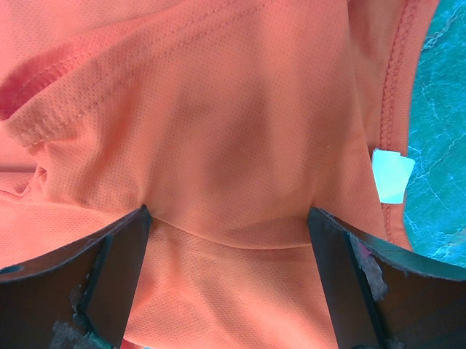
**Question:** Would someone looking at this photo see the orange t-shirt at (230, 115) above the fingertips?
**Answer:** yes

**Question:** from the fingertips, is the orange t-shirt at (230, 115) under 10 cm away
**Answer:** yes

